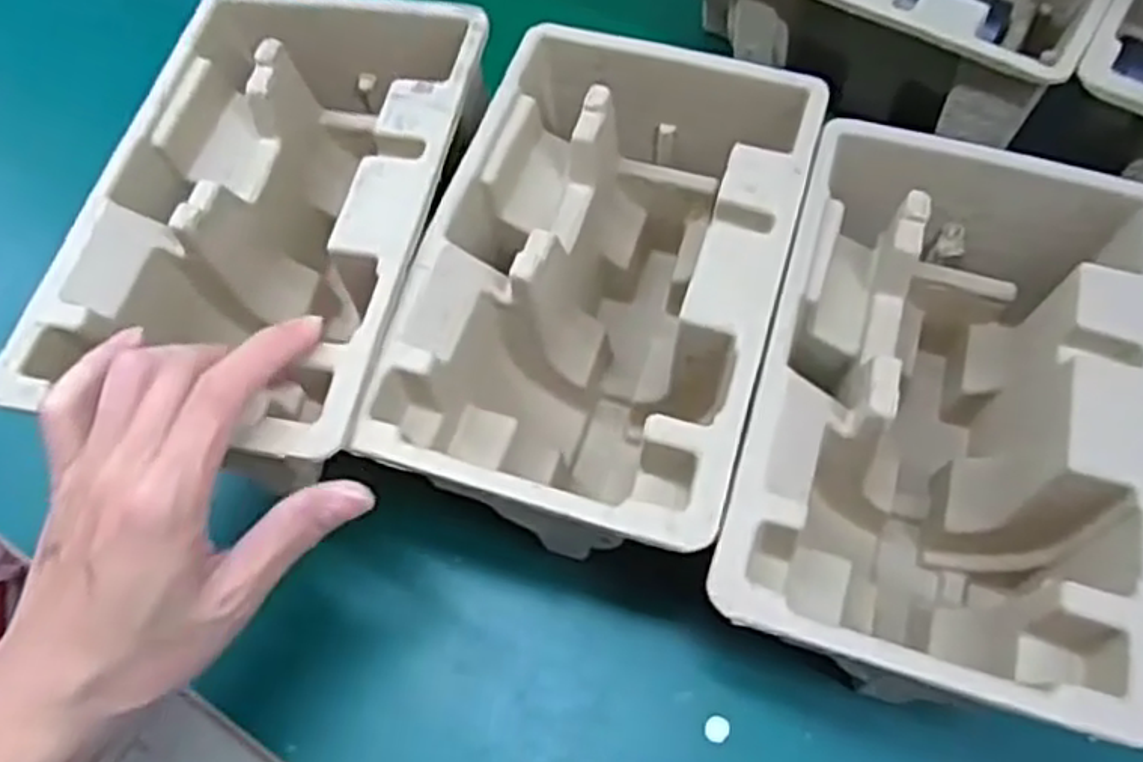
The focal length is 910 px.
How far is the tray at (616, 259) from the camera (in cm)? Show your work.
Edges: (673, 46), (545, 545)
Physical size ≈ 23.1 cm
Size in pixels = √((673 − 545)² + (545 − 46)²) = 515 px
Depth = focal length × physical size ÷ size in pixels = 910 × 23.1 ÷ 515 = 40.8 cm
